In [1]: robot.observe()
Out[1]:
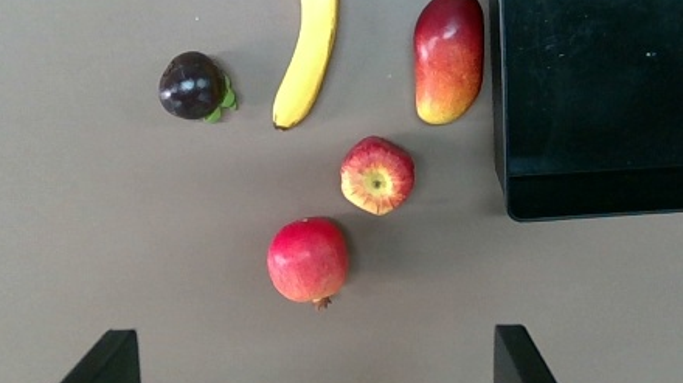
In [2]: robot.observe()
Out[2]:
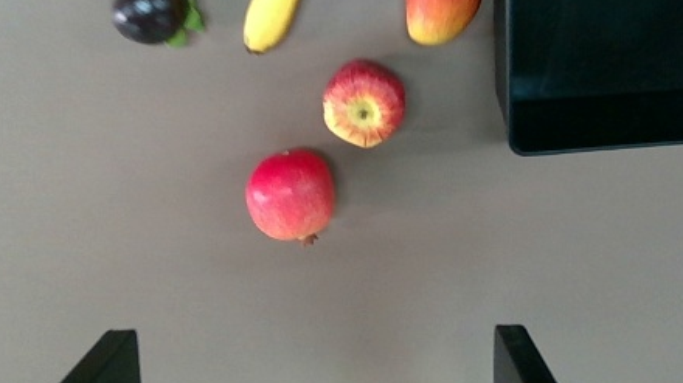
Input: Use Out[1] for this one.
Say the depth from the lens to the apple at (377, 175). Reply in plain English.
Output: I'd estimate 21 inches.
